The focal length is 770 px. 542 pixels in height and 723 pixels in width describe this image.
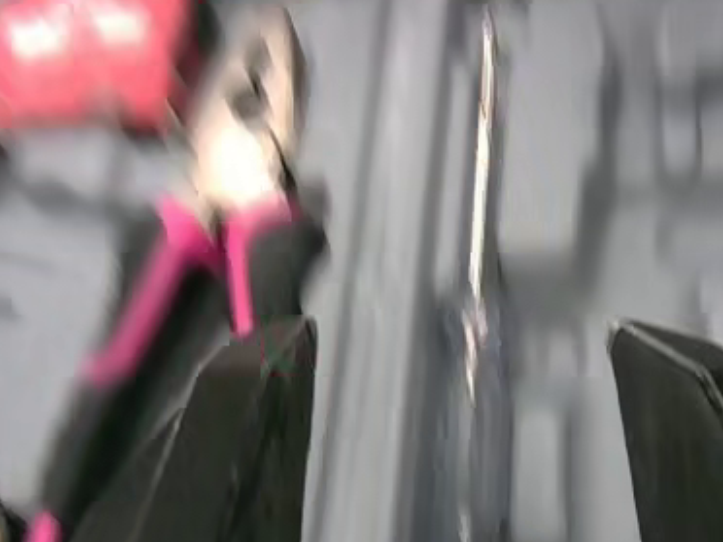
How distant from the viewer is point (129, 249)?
209 millimetres

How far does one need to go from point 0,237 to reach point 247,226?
0.09 metres

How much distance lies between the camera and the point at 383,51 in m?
0.21

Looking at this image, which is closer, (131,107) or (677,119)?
(677,119)

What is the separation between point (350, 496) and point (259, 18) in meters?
0.14

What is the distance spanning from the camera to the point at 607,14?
0.617ft

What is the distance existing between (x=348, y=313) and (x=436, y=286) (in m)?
0.02

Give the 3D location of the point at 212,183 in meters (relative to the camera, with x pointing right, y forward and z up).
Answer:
(-0.039, 0.209, 0.023)

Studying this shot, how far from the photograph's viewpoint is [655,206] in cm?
16.4

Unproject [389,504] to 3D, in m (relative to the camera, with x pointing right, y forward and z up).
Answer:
(0.006, 0.153, -0.048)

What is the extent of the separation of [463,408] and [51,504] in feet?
0.32

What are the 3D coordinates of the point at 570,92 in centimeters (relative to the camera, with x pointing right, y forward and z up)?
(5.0, 18.3, 4.3)

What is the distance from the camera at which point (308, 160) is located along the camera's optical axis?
204 mm

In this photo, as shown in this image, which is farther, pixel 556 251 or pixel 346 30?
pixel 346 30

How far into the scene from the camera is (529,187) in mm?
173

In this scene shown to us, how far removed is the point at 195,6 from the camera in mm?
236

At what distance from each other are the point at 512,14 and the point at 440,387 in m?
0.10

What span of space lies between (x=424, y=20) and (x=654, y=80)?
0.214 ft

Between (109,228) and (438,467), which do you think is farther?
(109,228)

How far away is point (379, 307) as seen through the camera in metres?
0.17

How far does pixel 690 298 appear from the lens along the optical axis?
5.98 inches
